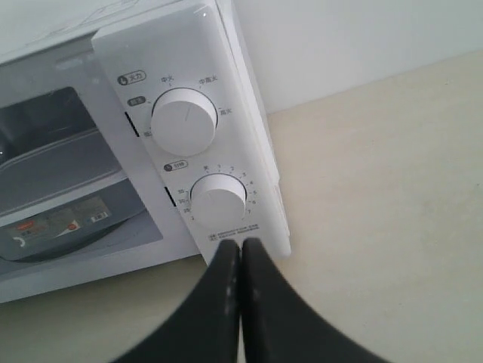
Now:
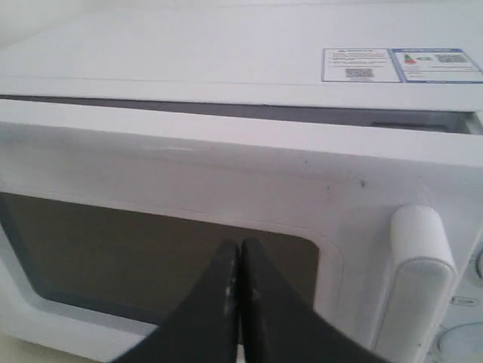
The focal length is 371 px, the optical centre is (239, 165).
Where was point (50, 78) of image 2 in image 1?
out of view
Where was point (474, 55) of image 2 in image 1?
out of view
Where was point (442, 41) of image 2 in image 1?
out of view
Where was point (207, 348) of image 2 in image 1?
on the gripper
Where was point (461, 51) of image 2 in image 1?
out of view
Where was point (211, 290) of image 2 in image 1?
on the gripper
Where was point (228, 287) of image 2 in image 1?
on the gripper
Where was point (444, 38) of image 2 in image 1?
out of view
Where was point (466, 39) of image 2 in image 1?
out of view
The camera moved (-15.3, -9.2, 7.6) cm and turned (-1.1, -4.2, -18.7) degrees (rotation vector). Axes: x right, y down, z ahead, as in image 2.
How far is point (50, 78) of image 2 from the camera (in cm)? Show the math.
Match in image 1: out of view, so can't triangulate
Depth ≈ 26.4 cm
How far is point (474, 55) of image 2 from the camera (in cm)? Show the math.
Match in image 1: out of view, so can't triangulate
Depth ≈ 24.2 cm
